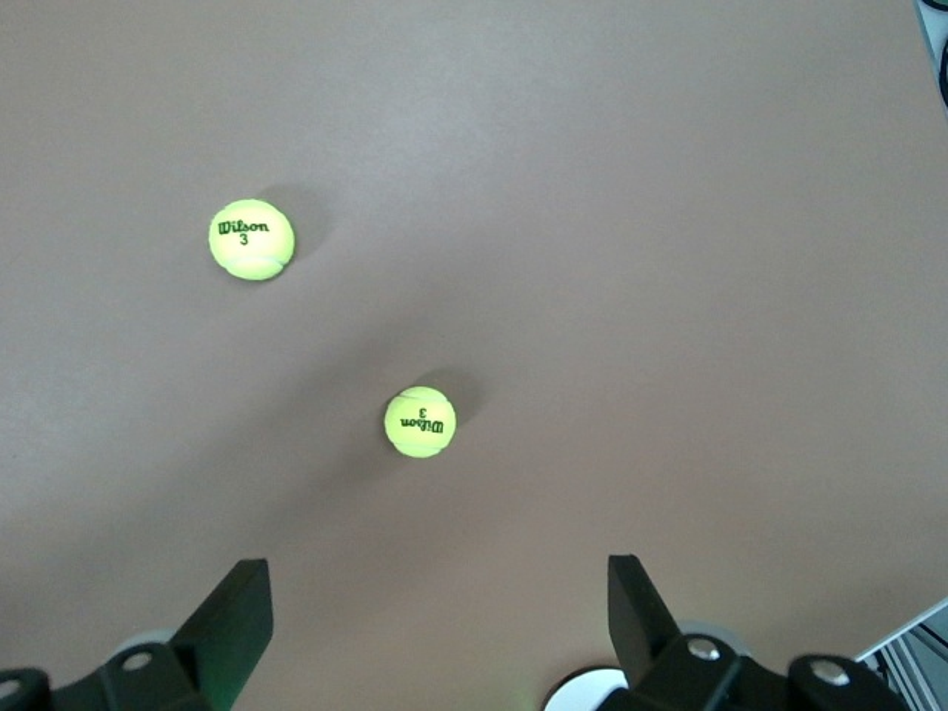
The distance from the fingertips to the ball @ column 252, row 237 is 387 mm.
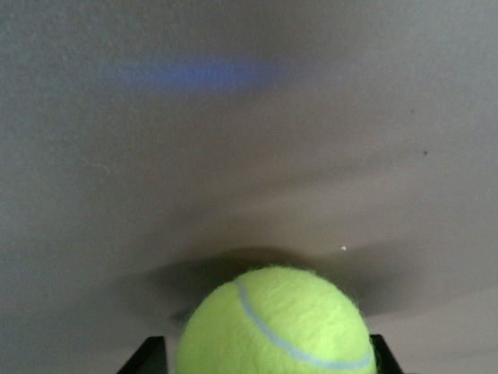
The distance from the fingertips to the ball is 72 mm.
